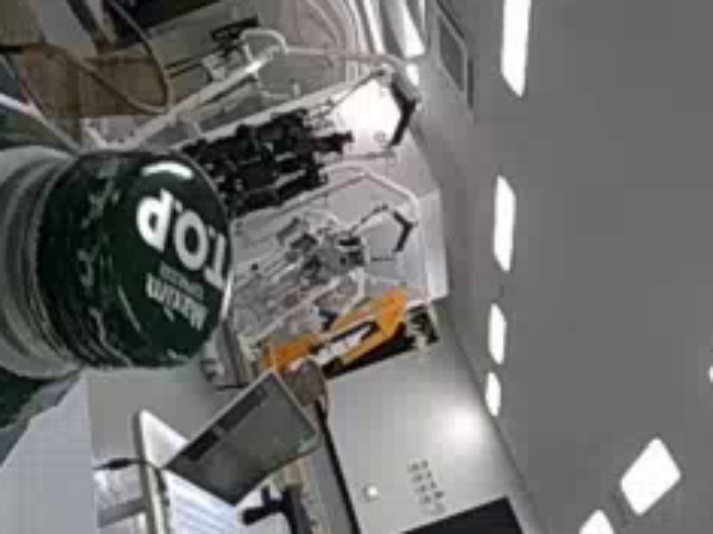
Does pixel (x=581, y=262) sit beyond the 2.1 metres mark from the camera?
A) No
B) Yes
B

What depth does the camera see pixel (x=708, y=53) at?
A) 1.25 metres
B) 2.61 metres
B

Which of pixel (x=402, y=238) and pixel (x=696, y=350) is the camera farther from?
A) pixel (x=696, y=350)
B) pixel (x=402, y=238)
B

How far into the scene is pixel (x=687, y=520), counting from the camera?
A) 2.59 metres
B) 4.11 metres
B

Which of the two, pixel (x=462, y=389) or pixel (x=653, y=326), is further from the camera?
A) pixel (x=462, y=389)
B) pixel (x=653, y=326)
A

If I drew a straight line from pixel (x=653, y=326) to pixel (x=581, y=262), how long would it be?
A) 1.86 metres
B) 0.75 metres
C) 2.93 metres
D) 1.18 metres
B

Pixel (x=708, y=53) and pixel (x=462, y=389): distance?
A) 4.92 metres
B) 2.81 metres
A

